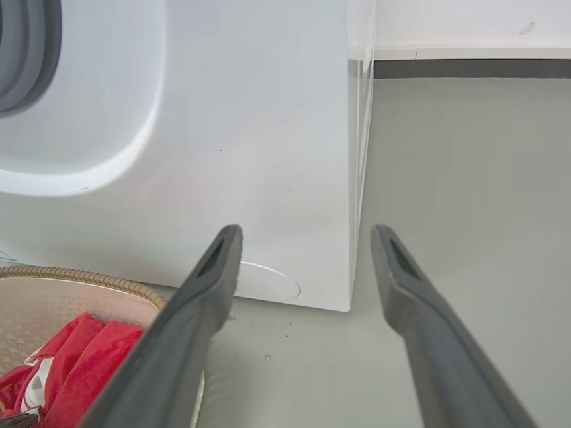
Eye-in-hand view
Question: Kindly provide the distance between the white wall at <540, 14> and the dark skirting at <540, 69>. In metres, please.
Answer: 0.114 metres.

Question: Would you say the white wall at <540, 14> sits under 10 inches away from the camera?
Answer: No.

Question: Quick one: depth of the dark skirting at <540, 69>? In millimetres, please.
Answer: 647 millimetres.

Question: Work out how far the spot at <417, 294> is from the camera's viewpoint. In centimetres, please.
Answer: 7.9 centimetres.

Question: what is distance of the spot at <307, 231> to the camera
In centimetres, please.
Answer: 27.2 centimetres.

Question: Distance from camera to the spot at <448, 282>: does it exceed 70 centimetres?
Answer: No.

